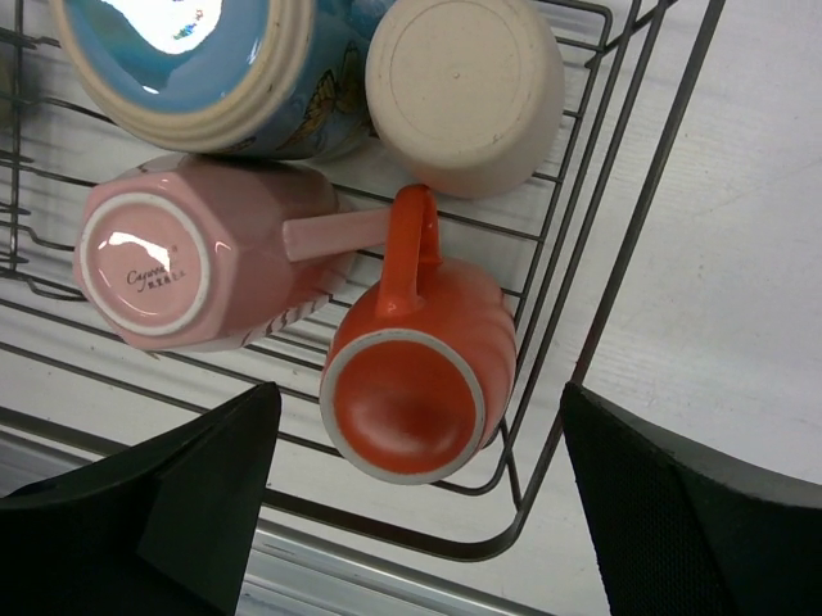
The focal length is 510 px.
**Once the image is turned upside down by a half-turn rotation, is the pink mug located at (203, 253) on the left or right of the orange mug located at (418, 375)?
1) right
2) left**
1

**Which way, right or left in the image, would the orange mug located at (418, 375) be shoved if the blue mug located at (238, 77) were pushed straight into it?
1) left
2) right**
2

**Suppose I mirror this picture across its horizontal axis. Would the pink mug located at (203, 253) then appear on the right or left?
1) left
2) right**
1

**If objects in the photo were listed from top to bottom, which of the blue mug located at (238, 77) or the pink mug located at (203, 253) would come later?
1) the pink mug
2) the blue mug**
1

